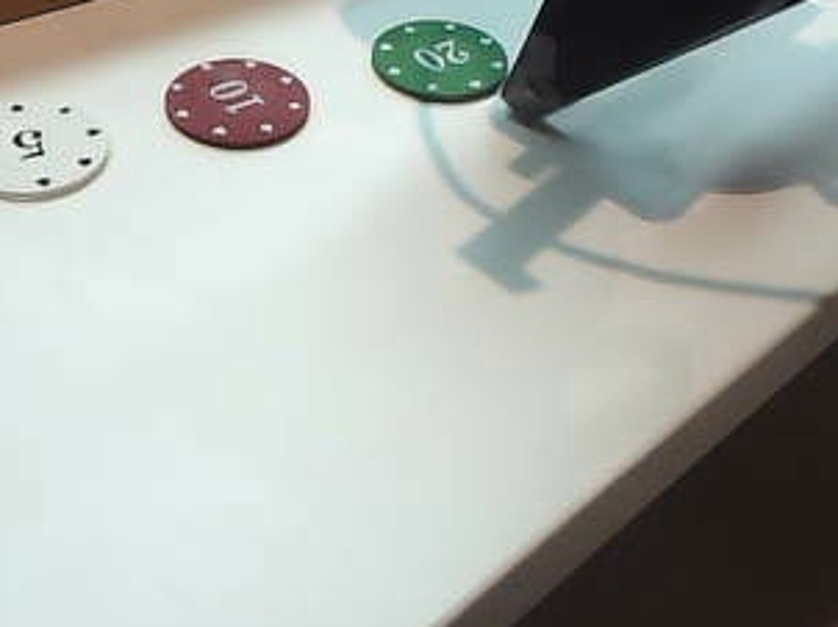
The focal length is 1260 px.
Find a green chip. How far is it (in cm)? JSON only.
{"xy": [428, 56], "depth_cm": 35.1}
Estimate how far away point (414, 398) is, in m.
0.258
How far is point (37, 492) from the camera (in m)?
0.236
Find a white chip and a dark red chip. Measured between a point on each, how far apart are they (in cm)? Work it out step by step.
White chip: at (20, 151), depth ~ 31.1 cm
Dark red chip: at (231, 104), depth ~ 32.9 cm
Gap in the image plane ~ 5.2 cm
Depth gap = 32.9 - 31.1 = 1.8 cm
Straight-line distance = sqrt(gap in the image plane**2 + depth gap**2) = sqrt(5.2**2 + 1.8**2) = 5.5 cm
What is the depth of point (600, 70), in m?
0.305
